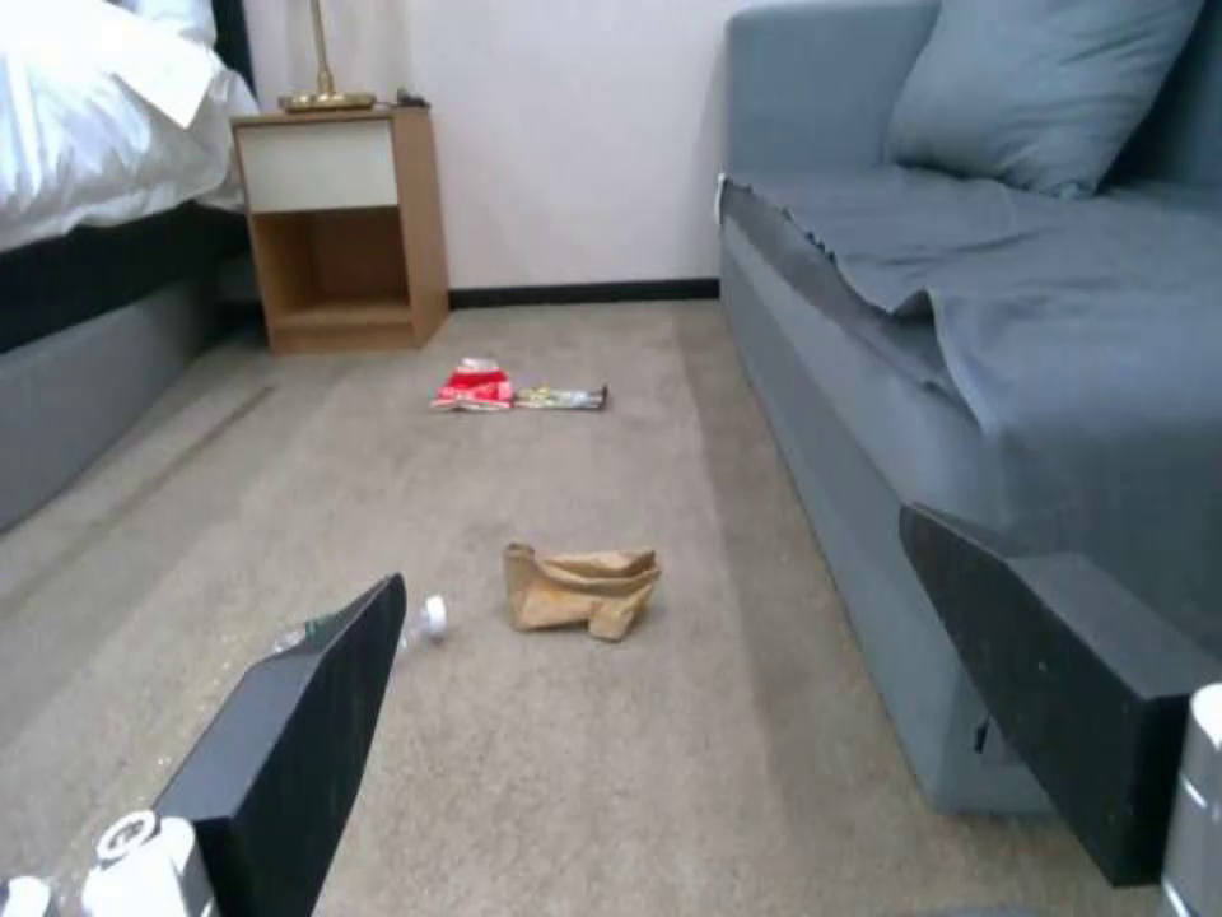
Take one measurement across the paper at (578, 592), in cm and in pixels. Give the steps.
True size ≈ 16.7 cm
Opposite edges: (506, 588), (651, 597)
Apparent size = √((651 − 506)² + (597 − 588)²) = 145 px
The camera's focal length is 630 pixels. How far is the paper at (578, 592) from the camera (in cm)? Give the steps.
Depth = focal length × true size / apparent size = 630 × 16.7 / 145 = 72.6 cm
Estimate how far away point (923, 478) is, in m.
0.45
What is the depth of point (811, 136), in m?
1.52
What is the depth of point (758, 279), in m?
1.04
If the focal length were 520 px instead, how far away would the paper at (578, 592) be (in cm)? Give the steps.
Depth = focal length × true size / apparent size = 520 × 16.7 / 145 = 59.9 cm
